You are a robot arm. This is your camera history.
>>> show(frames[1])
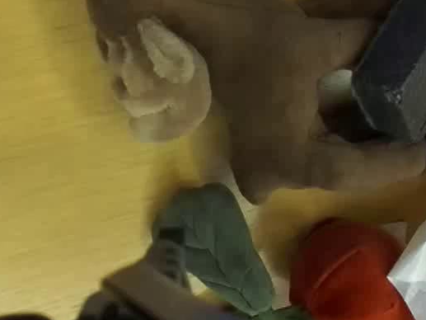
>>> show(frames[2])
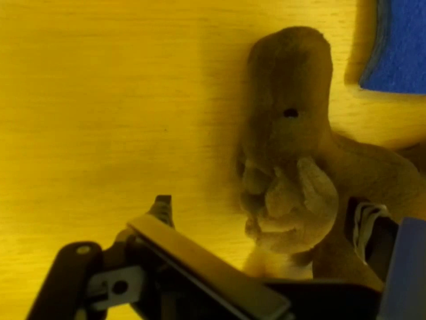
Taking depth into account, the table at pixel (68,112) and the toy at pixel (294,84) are 12.6 cm apart.
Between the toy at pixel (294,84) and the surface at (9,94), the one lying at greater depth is the surface at (9,94).
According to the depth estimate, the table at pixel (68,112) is 18.5 cm from the camera.
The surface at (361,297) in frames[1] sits 34.1 cm from the camera.
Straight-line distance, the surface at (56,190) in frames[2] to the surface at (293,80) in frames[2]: 15.3 cm.
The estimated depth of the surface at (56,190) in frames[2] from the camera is 19.9 cm.
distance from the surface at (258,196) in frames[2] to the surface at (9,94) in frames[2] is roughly 14.8 cm
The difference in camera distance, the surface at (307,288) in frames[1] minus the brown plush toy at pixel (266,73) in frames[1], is 8.6 cm.
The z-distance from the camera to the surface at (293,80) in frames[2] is 14.5 cm.
